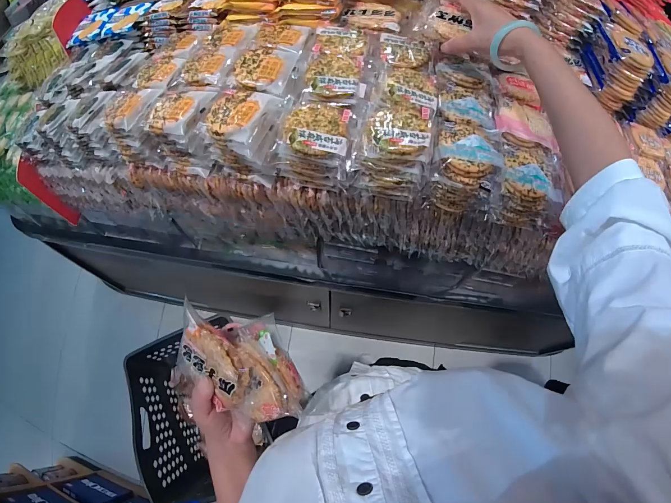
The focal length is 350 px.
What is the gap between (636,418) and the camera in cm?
12.4

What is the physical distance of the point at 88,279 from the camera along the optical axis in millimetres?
1327

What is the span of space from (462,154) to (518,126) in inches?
4.44

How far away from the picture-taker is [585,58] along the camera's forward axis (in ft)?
1.346

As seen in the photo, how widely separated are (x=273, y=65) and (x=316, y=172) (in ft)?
0.530

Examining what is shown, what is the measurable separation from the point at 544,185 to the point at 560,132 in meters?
0.107

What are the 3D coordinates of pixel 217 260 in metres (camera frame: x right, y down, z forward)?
(-0.294, 0.018, 0.827)

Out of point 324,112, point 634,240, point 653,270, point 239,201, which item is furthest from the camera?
point 239,201

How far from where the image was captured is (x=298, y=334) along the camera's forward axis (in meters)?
1.454

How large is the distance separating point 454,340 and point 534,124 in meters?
1.044

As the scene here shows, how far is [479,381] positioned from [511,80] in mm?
430

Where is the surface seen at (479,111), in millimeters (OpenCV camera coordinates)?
(185, -190, 406)

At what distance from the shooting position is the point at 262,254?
0.742 meters

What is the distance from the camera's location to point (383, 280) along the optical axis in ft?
2.451

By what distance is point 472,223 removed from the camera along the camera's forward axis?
472 mm

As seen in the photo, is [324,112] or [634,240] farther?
[324,112]

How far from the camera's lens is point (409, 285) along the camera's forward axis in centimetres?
74.3

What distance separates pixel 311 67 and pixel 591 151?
1.124 feet

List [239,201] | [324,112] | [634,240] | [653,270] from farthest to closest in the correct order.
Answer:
1. [239,201]
2. [324,112]
3. [634,240]
4. [653,270]

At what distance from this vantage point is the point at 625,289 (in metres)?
0.179

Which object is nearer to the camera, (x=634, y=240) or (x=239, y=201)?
(x=634, y=240)

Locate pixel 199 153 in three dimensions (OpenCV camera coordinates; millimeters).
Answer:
(-183, -133, 427)
